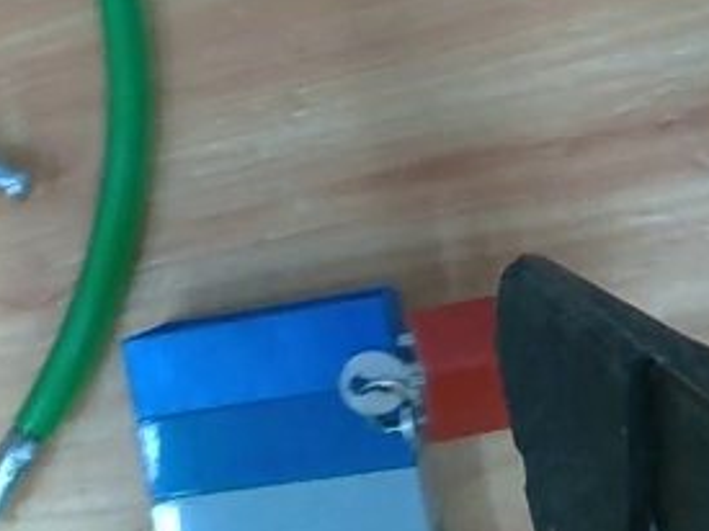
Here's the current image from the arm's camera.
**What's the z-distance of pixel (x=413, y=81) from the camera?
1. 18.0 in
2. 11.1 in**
2

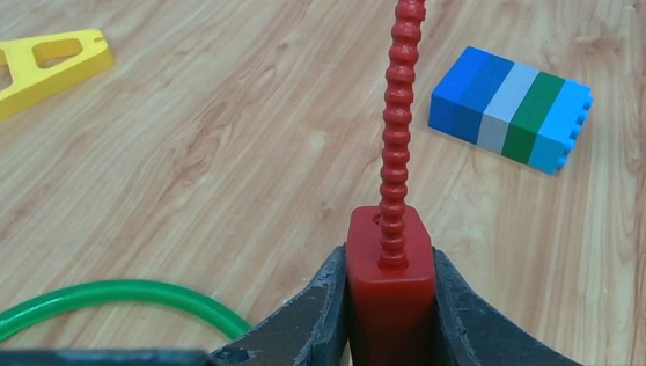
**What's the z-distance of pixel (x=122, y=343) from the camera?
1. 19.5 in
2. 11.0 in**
2

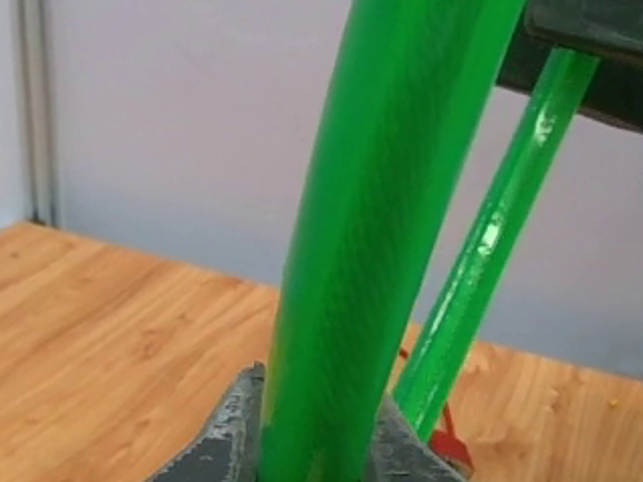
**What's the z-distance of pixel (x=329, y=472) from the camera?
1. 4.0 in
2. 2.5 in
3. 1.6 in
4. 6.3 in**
1

